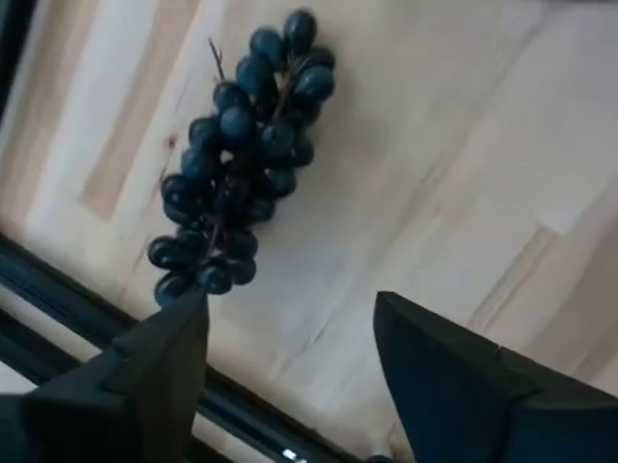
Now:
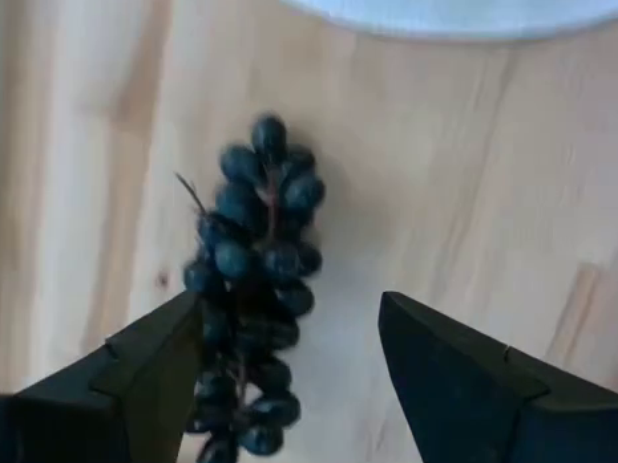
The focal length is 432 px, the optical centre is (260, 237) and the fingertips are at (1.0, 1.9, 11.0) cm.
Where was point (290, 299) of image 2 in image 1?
[275, 178]
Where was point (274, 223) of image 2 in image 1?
[281, 108]
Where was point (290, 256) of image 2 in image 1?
[286, 134]
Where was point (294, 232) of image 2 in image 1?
[296, 121]
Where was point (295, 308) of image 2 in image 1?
[277, 187]
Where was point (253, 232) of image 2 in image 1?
[260, 112]
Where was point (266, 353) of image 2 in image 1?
[241, 220]
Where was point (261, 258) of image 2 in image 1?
[260, 128]
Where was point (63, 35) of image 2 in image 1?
out of view
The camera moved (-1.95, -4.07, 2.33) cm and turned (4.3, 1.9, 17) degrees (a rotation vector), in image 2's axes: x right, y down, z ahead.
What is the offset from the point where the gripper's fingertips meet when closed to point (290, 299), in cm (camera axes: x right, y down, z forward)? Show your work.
In image 1: (275, 178)
Lens distortion: small
Corrected for the turn = (275, 178) rotated by (-4.3, -1.9, -17) degrees = (248, 211)
Disparity in y = 211 - 299 = -88 px
Pixels from centre = 211 - 237 = -26 px
Depth = (focal length · move down - pixels from centre · move ahead) / disparity = (432 · (-4.07) - (-26) · 2.33) / (-88) = (-1758.24 - (-60.58)) / (-88) = -1697.66 / (-88) = 19.3 cm
Right of the camera = (x - centre x) · depth / focal length = (290 - 260) · 19.3 / 432 = 1.3 cm
Down from the camera = (y - centre y) · depth / focal length = (299 - 237) · 19.3 / 432 = 2.8 cm
Offset = (right, down, depth) - fingertips = (1.3, 2.8, 19.3) - (1.0, 1.9, 11.0) = (0.3, 0.9, 8.3) cm
Between the fingers? no
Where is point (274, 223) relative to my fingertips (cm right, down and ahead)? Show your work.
In image 1: (281, 108)
Lens distortion: small
Corrected for the turn = (281, 108) rotated by (-4.3, -1.9, -17) degrees = (233, 144)
Disparity in y = 144 - 223 = -79 px
Pixels from centre = 144 - 237 = -93 px
Depth = (focal length · move down - pixels from centre · move ahead) / disparity = (432 · (-4.07) - (-93) · 2.33) / (-79) = (-1758.24 - (-216.69)) / (-79) = -1541.55 / (-79) = 19.5 cm
Right of the camera = (x - centre x) · depth / focal length = (274 - 260) · 19.5 / 432 = 0.6 cm
Down from the camera = (y - centre y) · depth / focal length = (223 - 237) · 19.5 / 432 = -0.6 cm
Offset = (right, down, depth) - fingertips = (0.6, -0.6, 19.5) - (1.0, 1.9, 11.0) = (-0.4, -2.5, 8.5) cm
Between the fingers? no
